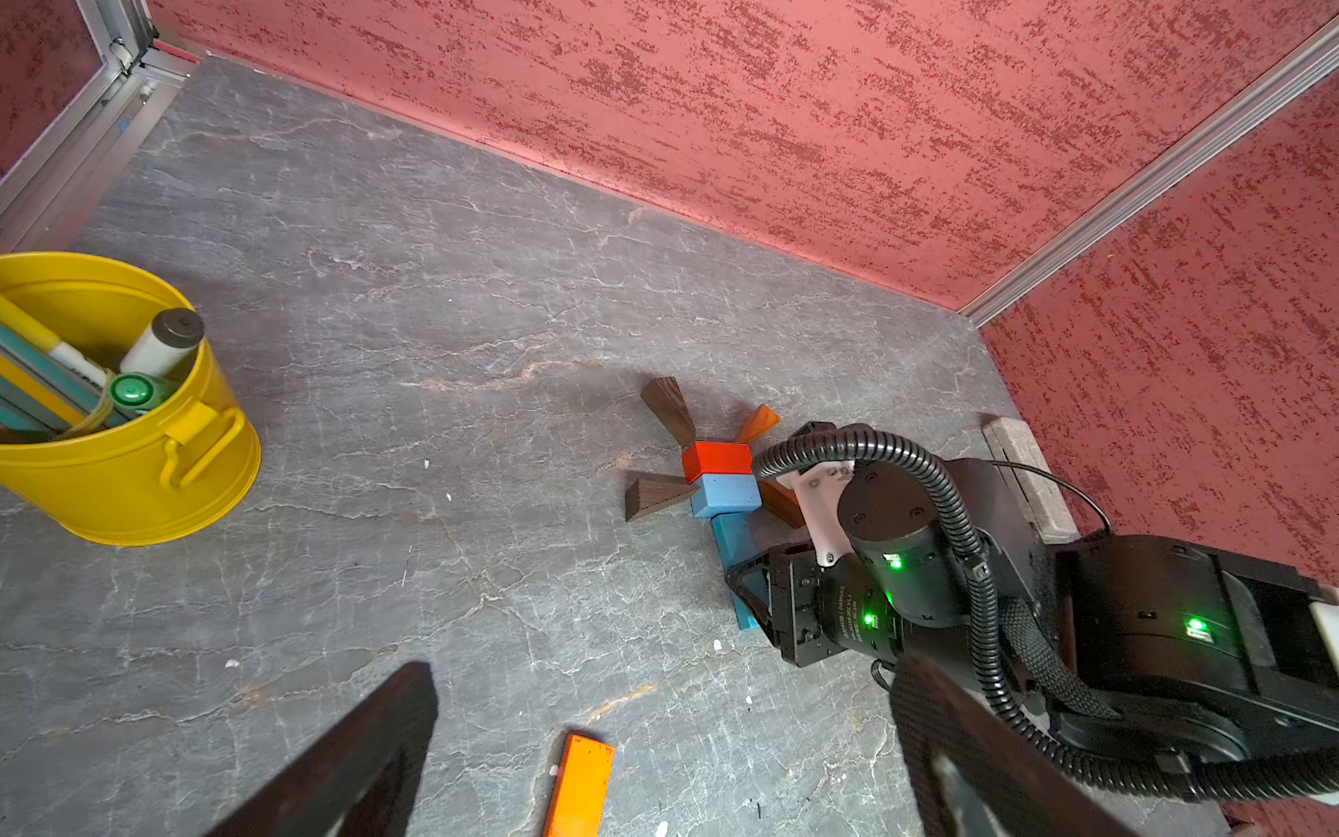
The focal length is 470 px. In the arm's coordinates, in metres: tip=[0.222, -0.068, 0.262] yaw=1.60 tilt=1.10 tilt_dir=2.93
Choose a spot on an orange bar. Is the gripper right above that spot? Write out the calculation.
Orange bar: at (588, 757)
Where the gripper would land: (492, 724)
Gap right in the picture ~ 0.058 m
Gap up in the picture ~ -0.017 m
Picture right, in the arm's axes = (cos(yaw), sin(yaw)) = (cos(1.60), sin(1.60)) = (-0.029, 1.000)
Picture up, in the arm's axes = (-sin(yaw), cos(yaw)) = (-1.000, -0.029)
Move = gap right * picture right + gap up * picture up = 0.058 * (-0.029, 1.000) + (-0.017) * (-1.000, -0.029) = (0.015, 0.058) m
New position = tip + move = (0.222, -0.068) + (0.015, 0.058) = (0.237, -0.010) m
Length of the move = sqrt(0.015**2 + 0.058**2) = 0.060 m
Lined up (within 0.02 m)? 0.060 >= 0.02, so no
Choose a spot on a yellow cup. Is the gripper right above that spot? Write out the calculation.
Yellow cup: at (137, 483)
Where the gripper would land: (492, 724)
Gap right in the picture ~ -0.185 m
Gap up in the picture ~ 0.085 m
Picture right, in the arm's axes = (cos(yaw), sin(yaw)) = (cos(1.60), sin(1.60)) = (-0.029, 1.000)
Picture up, in the arm's axes = (-sin(yaw), cos(yaw)) = (-1.000, -0.029)
Move = gap right * picture right + gap up * picture up = -0.185 * (-0.029, 1.000) + 0.085 * (-1.000, -0.029) = (-0.080, -0.187) m
New position = tip + move = (0.222, -0.068) + (-0.080, -0.187) = (0.142, -0.255) m
Length of the move = sqrt((-0.080)**2 + (-0.187)**2) = 0.203 m
Lined up (within 0.02 m)? 0.203 >= 0.02, so no
